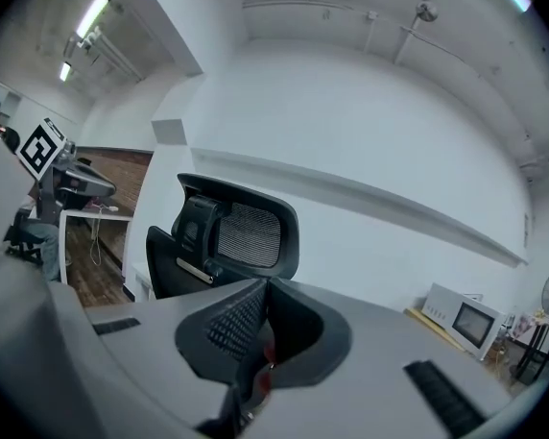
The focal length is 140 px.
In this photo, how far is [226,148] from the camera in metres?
0.978

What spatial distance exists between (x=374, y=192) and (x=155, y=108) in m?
2.620

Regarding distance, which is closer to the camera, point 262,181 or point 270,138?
point 270,138

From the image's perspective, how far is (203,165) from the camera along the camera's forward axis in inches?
47.74

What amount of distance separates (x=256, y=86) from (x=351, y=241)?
4.968ft

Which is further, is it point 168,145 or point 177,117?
point 168,145

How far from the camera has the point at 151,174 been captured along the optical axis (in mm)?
1029

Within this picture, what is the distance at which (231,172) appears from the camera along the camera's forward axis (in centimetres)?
116.8

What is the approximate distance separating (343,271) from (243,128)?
131.4 cm

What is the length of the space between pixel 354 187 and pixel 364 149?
11.14 inches

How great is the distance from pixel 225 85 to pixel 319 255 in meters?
1.723

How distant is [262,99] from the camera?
96.4cm

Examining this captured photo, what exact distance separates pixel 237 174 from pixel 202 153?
0.359 m

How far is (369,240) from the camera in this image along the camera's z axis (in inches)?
38.71

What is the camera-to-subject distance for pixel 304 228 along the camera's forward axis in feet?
3.482

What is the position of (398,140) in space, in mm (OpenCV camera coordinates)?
(962, -586, 819)

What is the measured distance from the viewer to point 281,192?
1.104 metres

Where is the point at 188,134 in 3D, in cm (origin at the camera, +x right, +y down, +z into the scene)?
(-70.0, -67.7, 96.0)

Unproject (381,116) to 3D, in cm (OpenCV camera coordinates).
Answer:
(86.4, -80.4, 84.0)

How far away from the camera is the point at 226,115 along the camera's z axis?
99.4 cm
